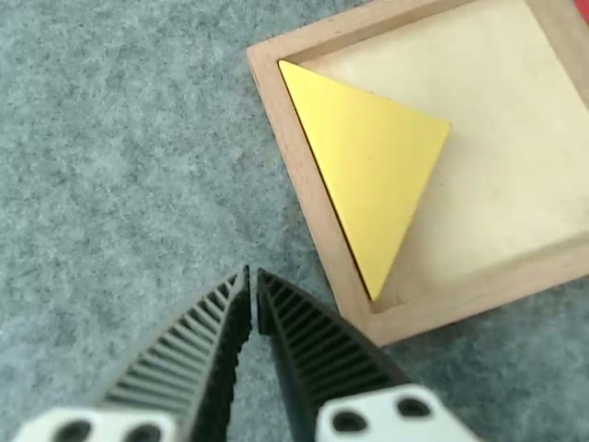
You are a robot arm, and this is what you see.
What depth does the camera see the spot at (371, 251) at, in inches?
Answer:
Maybe 5.1in.
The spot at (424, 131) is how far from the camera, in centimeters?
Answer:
The depth is 13.6cm.
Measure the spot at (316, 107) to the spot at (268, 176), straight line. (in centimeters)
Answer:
That's roughly 2.9cm.
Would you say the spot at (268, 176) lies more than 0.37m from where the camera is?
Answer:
no
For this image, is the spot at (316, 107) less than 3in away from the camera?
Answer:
no
